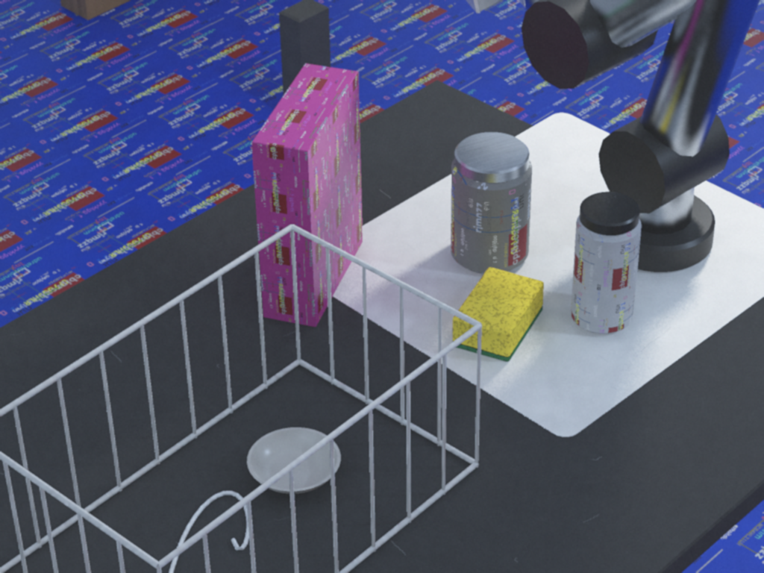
How far is it from pixel <480, 299> over to the sponge at <500, 312>, in feet? 0.1
Give the 3D distance separating the box at <308, 190> and the bowl at <284, 452>. Measure in feet. 0.9
Taking depth into account, what's the distance between pixel <670, 223> and pixel <297, 258>, in feet? 1.3
What's the distance to pixel <588, 73> from the camera position, in feet? 6.1
How far into the scene is the box at <308, 190>, counting from the camera, in feet? 6.0
Out of pixel <431, 30> and pixel <297, 258>, which is closer in? pixel <297, 258>
distance from camera to the bowl at <284, 452>, in feet? 5.8
